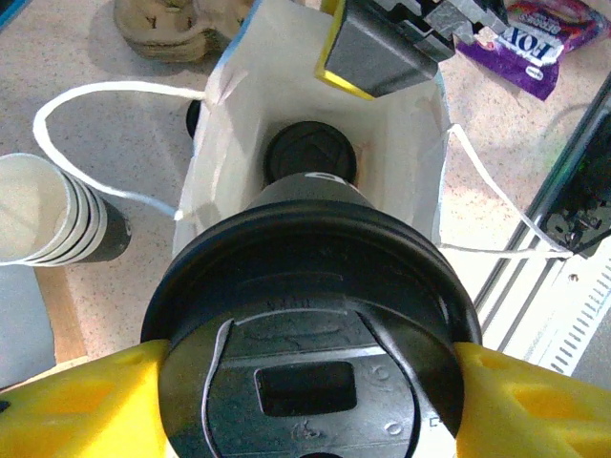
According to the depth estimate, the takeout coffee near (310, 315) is 7 centimetres from the camera.
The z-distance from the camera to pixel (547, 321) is 45 centimetres.
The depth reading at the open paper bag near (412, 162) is 24 centimetres.
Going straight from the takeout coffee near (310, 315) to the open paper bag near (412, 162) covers 19 centimetres.
